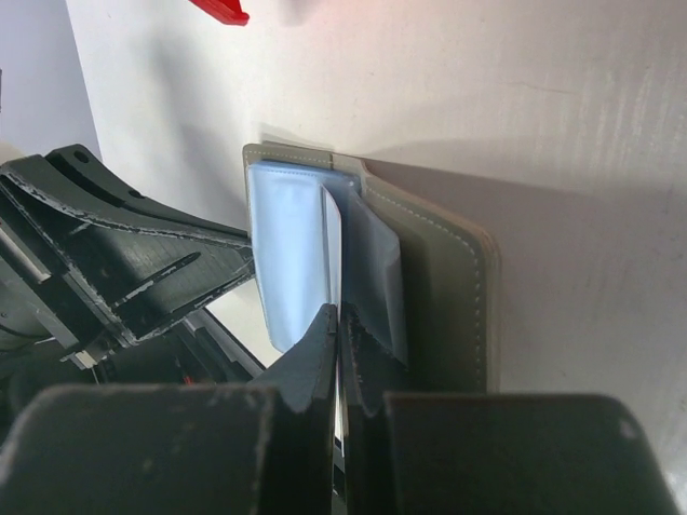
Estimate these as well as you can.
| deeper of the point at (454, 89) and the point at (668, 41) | The point at (454, 89) |
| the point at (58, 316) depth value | 19.0 centimeters |
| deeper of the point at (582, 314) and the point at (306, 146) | The point at (306, 146) |
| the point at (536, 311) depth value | 11.9 centimeters |
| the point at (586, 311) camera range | 11.0 centimeters |
